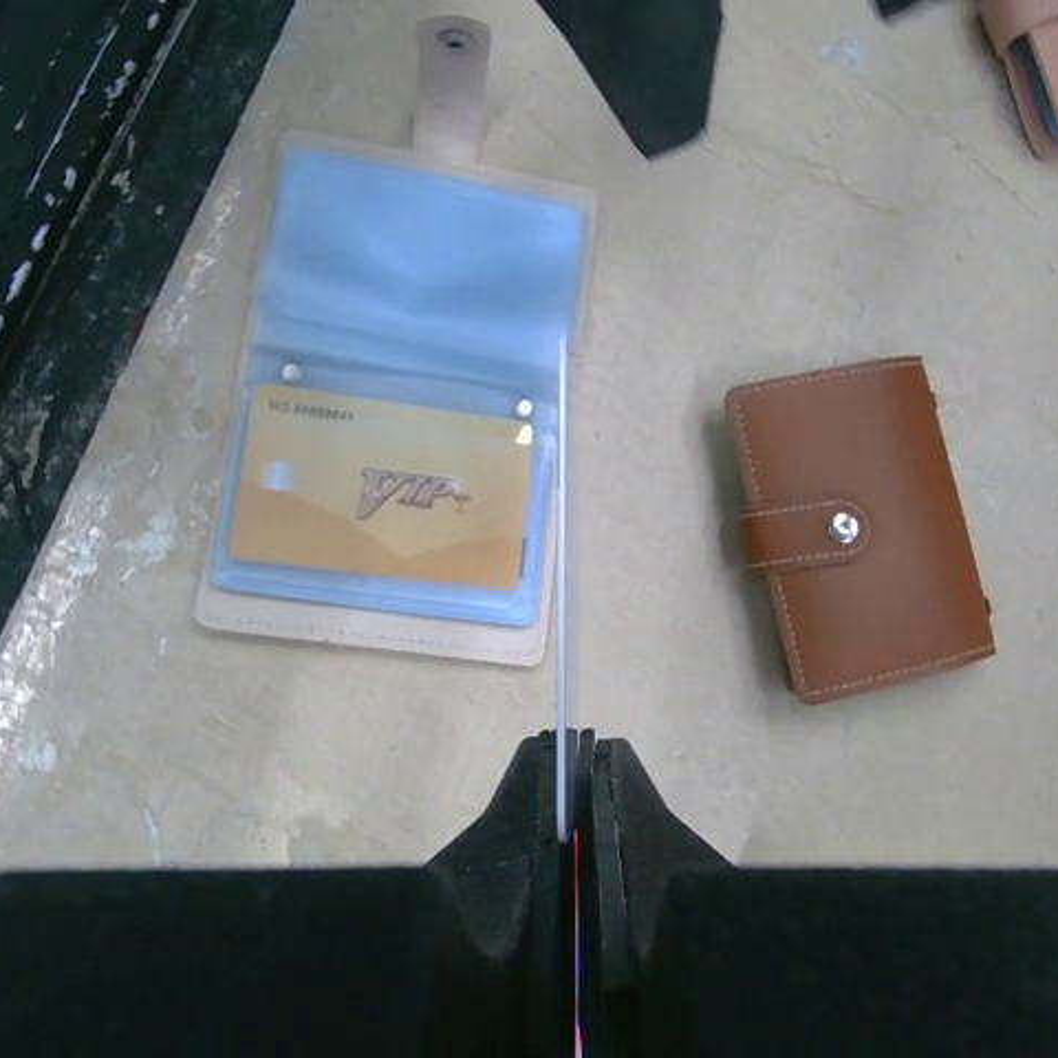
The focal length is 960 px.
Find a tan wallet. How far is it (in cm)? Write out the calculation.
Location: (851, 523)
Edges: (812, 374), (893, 681)
Size in pixels = sqrt((893 - 812)^2 + (681 - 374)^2) = 318 px
Actual size ≈ 10.2 cm
Depth = focal length * actual size / size in pixels = 960 * 10.2 / 318 = 30.8 cm
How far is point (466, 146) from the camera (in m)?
0.31
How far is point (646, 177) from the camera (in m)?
0.33
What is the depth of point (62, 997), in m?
0.03
